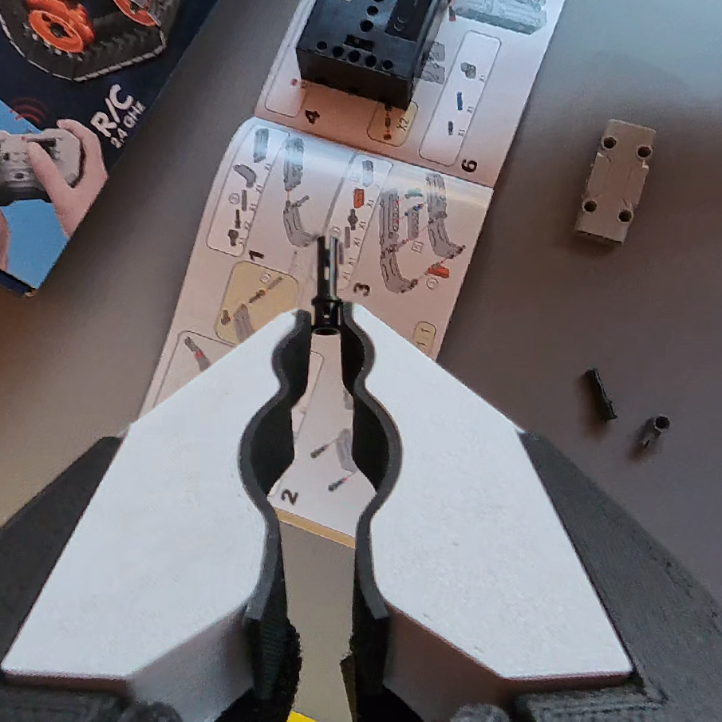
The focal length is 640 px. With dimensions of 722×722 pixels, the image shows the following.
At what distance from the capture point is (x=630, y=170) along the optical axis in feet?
1.005

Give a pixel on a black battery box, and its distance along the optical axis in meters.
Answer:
(389, 5), 0.300 meters

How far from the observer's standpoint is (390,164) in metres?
0.308

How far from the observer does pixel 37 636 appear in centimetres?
6.6

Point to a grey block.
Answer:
(613,180)

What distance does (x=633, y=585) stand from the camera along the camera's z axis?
7.4 centimetres

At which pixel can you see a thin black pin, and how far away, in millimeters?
(326, 280), 148 millimeters

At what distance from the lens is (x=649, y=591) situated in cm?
7.3

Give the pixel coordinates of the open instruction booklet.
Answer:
(360, 220)
